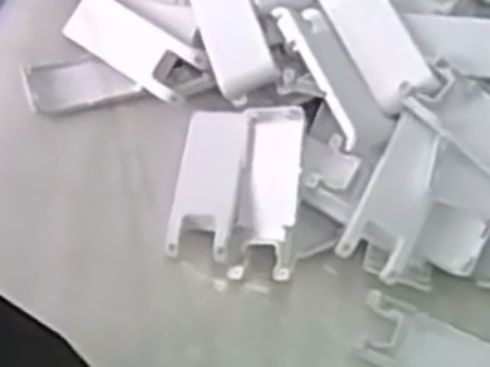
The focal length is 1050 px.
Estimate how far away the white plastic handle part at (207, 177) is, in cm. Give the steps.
Endpoints: (242, 112), (217, 261)
Real size ≈ 9.4 cm
Size in pixels = √((242 − 217)² + (261 − 112)²) = 151 px
Depth = focal length × real size ÷ size in pixels = 1050 × 9.4 ÷ 151 = 65.4 cm
